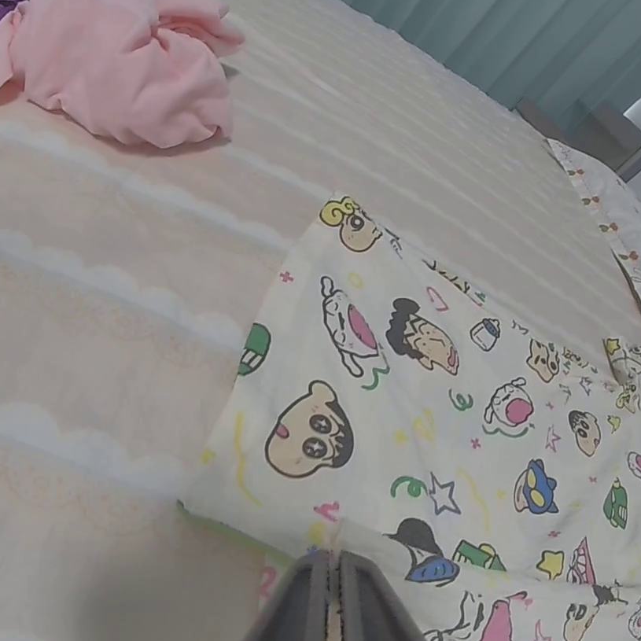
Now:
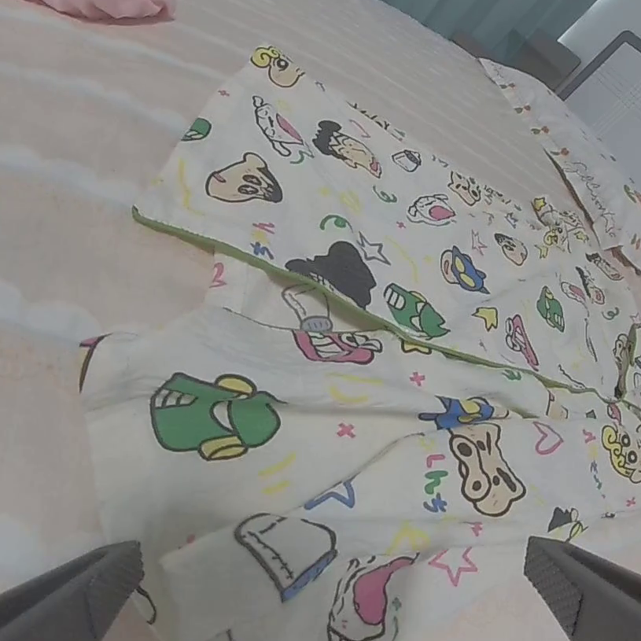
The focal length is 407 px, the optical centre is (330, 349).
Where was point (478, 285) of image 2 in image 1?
[548, 503]
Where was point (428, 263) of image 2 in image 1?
[501, 499]
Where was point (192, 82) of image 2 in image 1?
[248, 260]
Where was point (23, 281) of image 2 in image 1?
[56, 633]
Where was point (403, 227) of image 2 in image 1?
[477, 447]
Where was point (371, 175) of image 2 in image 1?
[448, 374]
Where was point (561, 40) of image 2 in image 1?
[627, 114]
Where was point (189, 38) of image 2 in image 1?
[246, 173]
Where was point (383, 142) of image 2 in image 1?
[461, 314]
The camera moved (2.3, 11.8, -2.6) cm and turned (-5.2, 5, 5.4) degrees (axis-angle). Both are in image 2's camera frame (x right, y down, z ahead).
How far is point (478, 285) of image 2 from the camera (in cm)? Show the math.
Same point in image 1: (548, 503)
Lens distortion: too large to triangulate
Depth ~ 29.1 cm
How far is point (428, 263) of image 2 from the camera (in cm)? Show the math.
Same point in image 1: (501, 499)
Lens distortion: too large to triangulate
Depth ~ 27.0 cm
